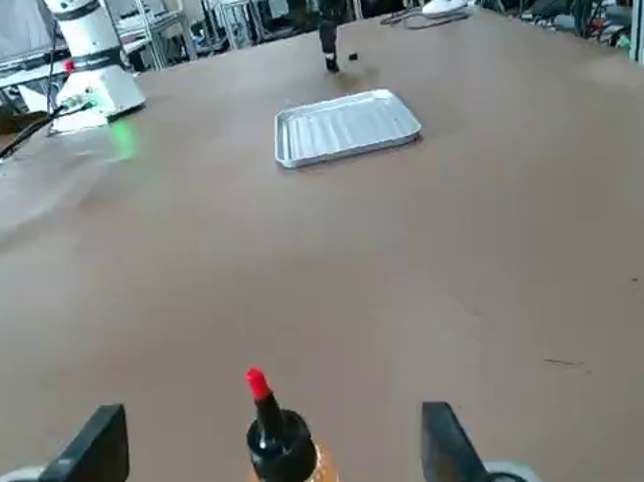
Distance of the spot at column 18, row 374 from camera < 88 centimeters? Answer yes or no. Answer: Yes
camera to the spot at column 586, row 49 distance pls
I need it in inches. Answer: The spot at column 586, row 49 sits about 35.6 inches away.
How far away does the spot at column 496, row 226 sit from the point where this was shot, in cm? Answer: The spot at column 496, row 226 sits about 46.3 centimeters away.
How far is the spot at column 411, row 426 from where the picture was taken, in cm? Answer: Depth: 29.9 centimeters.
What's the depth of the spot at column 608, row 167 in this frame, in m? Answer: It's about 0.515 meters away.
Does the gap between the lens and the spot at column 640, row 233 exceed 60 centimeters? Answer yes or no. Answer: No
